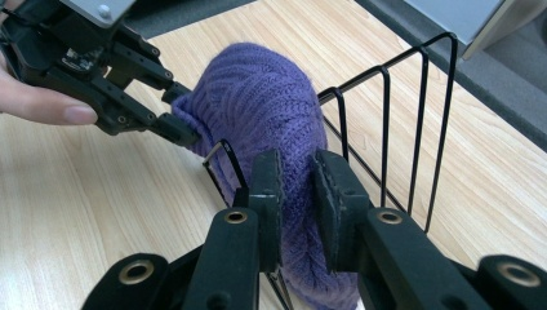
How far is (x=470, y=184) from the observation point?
0.315 meters

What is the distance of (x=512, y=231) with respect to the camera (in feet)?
0.950

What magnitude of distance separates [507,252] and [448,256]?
0.062 m

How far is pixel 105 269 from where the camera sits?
0.261 metres

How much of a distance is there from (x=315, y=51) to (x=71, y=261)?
0.389m

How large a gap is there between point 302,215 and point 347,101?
29.9cm

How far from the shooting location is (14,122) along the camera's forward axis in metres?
0.339

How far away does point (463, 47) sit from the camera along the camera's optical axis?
1227mm

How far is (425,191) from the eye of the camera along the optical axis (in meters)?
0.309

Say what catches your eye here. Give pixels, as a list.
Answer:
- hat (258, 97)

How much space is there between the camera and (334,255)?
77 millimetres

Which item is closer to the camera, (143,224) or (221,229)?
(221,229)

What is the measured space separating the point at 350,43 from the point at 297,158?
1.245 feet

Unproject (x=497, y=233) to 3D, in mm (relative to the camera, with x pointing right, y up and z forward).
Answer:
(233, -81, 289)

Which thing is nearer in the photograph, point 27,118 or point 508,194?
point 27,118

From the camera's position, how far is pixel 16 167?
1.018 ft

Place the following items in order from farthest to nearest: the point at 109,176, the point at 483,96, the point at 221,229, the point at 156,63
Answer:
the point at 483,96
the point at 109,176
the point at 156,63
the point at 221,229

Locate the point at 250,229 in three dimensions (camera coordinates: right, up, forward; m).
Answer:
(-0.005, -0.017, 0.064)
